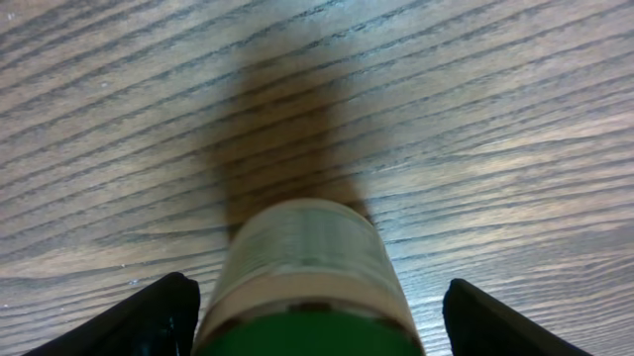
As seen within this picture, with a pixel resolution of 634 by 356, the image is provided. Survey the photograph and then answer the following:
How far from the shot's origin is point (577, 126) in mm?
130

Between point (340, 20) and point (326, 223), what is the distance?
0.071 m

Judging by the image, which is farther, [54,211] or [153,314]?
[54,211]

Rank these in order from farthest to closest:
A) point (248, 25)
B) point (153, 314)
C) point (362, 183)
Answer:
point (362, 183) > point (248, 25) > point (153, 314)

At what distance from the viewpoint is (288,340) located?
6.4cm

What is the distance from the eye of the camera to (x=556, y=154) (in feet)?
0.438

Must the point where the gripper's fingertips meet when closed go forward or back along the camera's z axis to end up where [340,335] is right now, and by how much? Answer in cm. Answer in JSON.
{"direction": "back", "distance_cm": 2.9}

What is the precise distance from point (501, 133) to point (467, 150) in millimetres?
15

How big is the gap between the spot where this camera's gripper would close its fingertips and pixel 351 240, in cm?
2.1

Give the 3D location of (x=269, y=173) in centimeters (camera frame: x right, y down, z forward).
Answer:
(-1.9, -0.2, 13.0)

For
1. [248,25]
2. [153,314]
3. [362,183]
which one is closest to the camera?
[153,314]

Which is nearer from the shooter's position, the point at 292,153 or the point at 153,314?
the point at 153,314

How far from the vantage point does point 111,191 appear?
129 mm

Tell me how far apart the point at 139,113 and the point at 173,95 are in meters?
0.015

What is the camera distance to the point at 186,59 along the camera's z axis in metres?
0.114

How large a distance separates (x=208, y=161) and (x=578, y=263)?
0.582ft

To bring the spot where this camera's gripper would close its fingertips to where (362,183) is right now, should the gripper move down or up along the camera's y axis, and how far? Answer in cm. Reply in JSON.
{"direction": "up", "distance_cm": 3.2}

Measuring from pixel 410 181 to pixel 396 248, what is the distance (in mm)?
33

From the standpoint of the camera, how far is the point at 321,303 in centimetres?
7.2

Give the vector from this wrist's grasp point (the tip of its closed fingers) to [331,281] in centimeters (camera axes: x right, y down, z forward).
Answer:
(0.4, -0.8, -1.6)

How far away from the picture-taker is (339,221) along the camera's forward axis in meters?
0.118

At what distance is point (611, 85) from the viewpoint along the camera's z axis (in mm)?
125

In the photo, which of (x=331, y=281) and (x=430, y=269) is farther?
(x=430, y=269)

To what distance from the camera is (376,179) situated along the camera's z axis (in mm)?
133

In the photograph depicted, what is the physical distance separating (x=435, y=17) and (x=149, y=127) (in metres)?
0.112

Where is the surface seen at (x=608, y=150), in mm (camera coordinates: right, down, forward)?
(123, -12, 134)

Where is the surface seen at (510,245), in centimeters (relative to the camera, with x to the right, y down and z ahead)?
(8.9, 3.1, 14.8)
